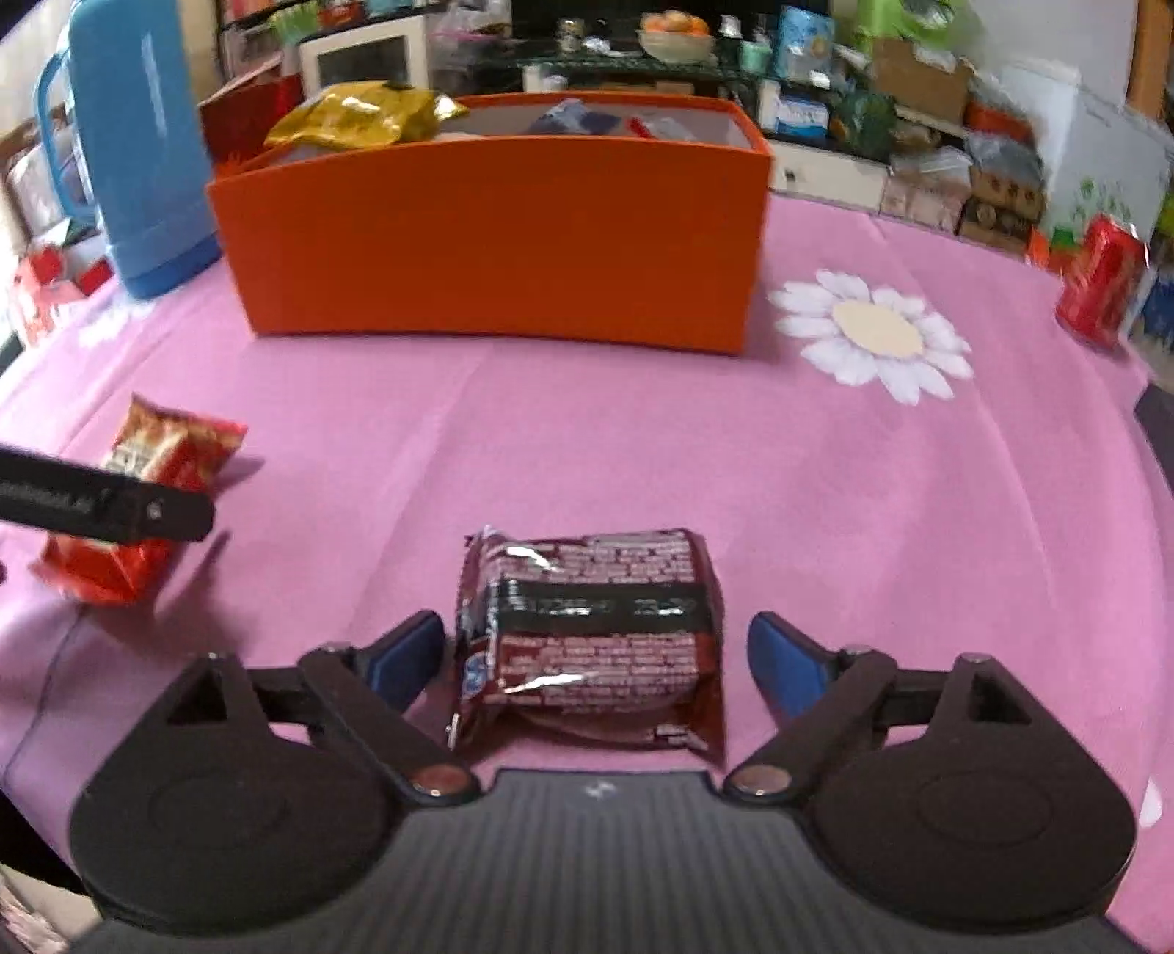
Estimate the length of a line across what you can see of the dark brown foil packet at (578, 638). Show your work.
Real size: about 6.5 cm
Endpoints: (455, 629), (723, 649)
Size in the image = sqrt((723 - 455)^2 + (649 - 629)^2) = 269 px
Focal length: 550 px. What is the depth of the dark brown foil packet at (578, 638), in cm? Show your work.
Distance = focal length * real size / size in the image = 550 * 6.5 / 269 = 13.3 cm
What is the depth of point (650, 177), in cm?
19.2
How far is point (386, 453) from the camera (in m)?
0.207
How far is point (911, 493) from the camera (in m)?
0.198
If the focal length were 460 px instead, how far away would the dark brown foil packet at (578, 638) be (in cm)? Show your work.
Distance = focal length * real size / size in the image = 460 * 6.5 / 269 = 11.1 cm
